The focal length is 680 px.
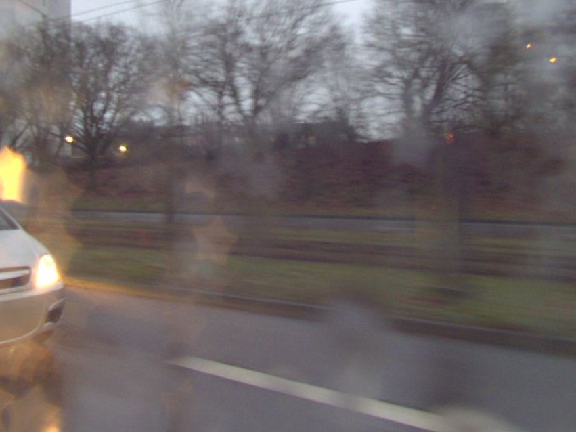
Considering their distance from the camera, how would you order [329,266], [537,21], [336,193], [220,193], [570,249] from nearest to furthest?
[329,266] < [570,249] < [537,21] < [336,193] < [220,193]

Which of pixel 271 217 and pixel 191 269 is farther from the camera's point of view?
pixel 271 217

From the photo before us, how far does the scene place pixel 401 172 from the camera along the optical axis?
33463mm

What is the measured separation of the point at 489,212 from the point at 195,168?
65.1 ft

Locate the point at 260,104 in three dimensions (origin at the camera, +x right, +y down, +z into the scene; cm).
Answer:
(-153, -575, 3558)

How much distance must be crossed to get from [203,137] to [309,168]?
887cm

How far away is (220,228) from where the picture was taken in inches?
867

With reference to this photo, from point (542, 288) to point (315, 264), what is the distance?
3573mm

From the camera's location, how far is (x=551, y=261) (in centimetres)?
1127

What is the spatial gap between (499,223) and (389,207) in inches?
245

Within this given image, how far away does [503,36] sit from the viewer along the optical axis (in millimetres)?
31694

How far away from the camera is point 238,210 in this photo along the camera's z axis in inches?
1336

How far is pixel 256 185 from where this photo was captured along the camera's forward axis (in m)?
36.0

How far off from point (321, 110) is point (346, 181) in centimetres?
449

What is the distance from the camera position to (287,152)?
39929 mm

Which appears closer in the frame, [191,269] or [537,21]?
[191,269]

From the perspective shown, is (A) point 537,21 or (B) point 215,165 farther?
(B) point 215,165

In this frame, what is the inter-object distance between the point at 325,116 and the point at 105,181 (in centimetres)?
1489

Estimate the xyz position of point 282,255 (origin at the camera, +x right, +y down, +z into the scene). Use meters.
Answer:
(-0.12, 0.67, 11.88)

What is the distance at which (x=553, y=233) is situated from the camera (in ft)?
90.1

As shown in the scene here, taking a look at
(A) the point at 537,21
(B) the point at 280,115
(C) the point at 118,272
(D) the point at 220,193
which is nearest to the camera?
(C) the point at 118,272

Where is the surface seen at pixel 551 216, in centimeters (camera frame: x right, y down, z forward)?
(973, -3, 2598)

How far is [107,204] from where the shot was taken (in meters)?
39.4
